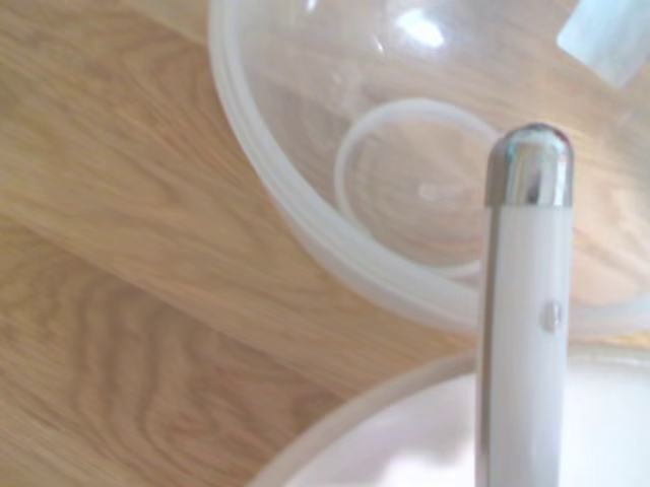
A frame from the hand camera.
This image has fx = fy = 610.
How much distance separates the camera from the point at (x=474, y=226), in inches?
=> ~10.2 inches
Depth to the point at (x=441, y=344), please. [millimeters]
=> ~237 millimeters
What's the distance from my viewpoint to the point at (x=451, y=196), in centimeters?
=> ~26.3 centimeters
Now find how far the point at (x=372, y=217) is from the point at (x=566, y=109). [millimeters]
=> ~115 millimeters
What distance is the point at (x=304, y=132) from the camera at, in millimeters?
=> ~264 millimeters
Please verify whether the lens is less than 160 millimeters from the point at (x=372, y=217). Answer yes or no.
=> no
